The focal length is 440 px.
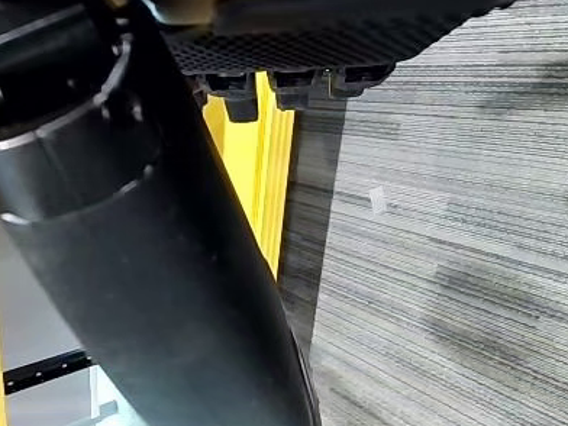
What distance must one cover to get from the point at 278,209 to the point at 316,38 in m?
0.579

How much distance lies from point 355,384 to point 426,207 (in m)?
0.356

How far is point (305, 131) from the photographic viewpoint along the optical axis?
2.791 feet

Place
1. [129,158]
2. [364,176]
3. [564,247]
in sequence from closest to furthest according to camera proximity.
[129,158], [564,247], [364,176]

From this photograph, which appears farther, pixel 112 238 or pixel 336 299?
pixel 336 299

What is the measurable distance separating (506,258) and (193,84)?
2.038 feet

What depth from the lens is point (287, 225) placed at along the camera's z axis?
902 millimetres

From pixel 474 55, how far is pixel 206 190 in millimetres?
665

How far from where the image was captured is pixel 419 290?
0.713 meters

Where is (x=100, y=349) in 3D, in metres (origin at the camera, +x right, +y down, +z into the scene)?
(-0.030, 0.023, 0.070)

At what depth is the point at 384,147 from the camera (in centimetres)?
73.7

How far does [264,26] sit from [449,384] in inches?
29.18

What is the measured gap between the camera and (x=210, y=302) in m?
0.069

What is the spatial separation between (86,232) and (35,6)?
0.028 m

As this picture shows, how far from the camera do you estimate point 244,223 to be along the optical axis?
7.5cm

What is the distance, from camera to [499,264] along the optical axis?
63.1 centimetres

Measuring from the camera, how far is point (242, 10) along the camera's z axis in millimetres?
56

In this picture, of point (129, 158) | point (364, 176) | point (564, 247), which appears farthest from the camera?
point (364, 176)

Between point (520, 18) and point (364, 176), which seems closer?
point (520, 18)

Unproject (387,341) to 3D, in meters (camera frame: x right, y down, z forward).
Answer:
(0.178, 0.220, 0.759)

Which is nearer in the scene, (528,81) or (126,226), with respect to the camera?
(126,226)

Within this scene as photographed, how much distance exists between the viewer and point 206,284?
0.222 ft

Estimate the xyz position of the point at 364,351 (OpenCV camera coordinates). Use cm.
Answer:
(14.5, 24.9, 79.3)
